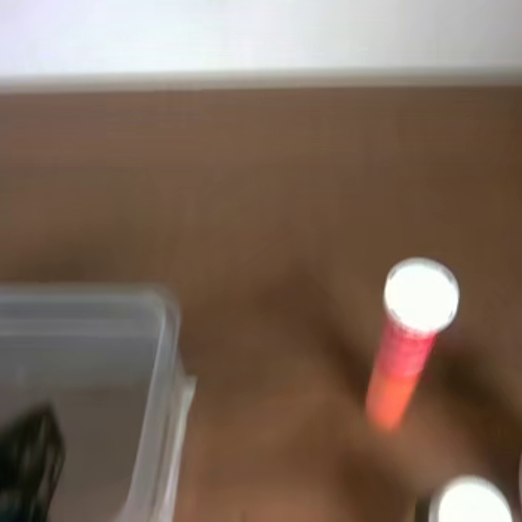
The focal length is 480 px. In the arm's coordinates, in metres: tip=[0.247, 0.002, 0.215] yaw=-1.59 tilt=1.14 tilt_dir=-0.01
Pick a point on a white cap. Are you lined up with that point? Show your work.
White cap: at (420, 297)
Where the gripper would land if lowered vertically: below the image
Error right in the image ≈ 0.058 m
Error up in the image ≈ 0.096 m
Image right, in the arm's axes = (cos(yaw), sin(yaw)) = (cos(-1.59), sin(-1.59)) = (-0.019, -1.000)
Image up, in the arm's axes = (-sin(yaw), cos(yaw)) = (1.000, -0.019)
Move = error right * image right + error up * image up = 0.058 * (-0.019, -1.000) + 0.096 * (1.000, -0.019) = (0.095, -0.060) m
New position = tip + move = (0.247, 0.002) + (0.095, -0.060) = (0.342, -0.058) m
Distance to move = sqrt(0.095^2 + (-0.060)^2) = 0.112 m
Lined up (within 0.02 m)? 0.112 >= 0.02, so no
